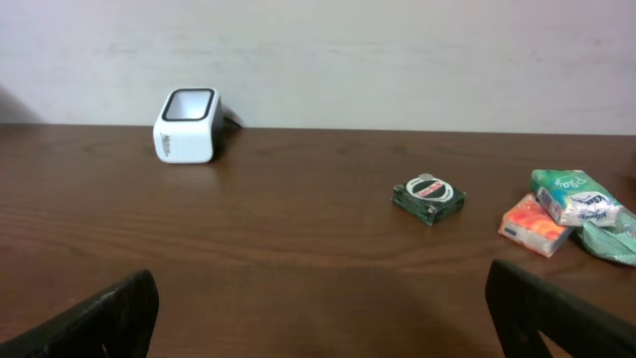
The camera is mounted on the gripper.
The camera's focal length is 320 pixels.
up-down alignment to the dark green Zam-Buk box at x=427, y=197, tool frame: Down 110 millimeters
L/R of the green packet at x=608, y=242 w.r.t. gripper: Right
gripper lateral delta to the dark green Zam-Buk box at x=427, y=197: Right 132 millimeters
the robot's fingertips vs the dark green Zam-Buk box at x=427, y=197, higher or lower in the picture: Lower
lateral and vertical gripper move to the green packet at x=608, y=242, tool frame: Right 289 millimeters, down 118 millimeters
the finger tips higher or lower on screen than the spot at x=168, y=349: Higher
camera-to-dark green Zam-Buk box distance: 384 millimeters
